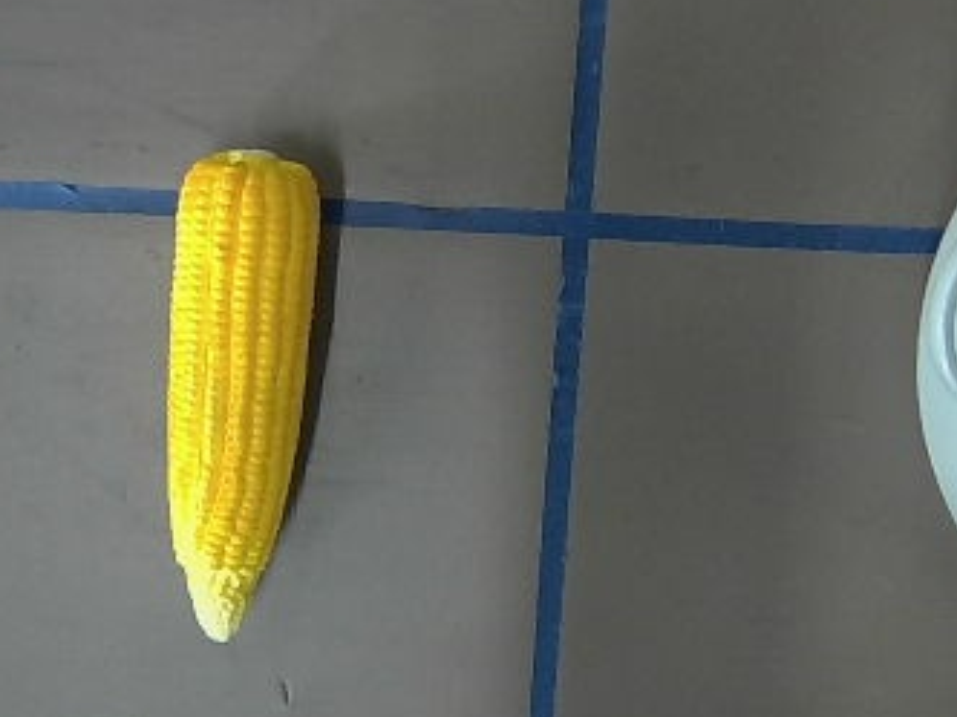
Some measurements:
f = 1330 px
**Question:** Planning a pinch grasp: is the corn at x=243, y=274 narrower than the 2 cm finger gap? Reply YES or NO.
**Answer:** NO

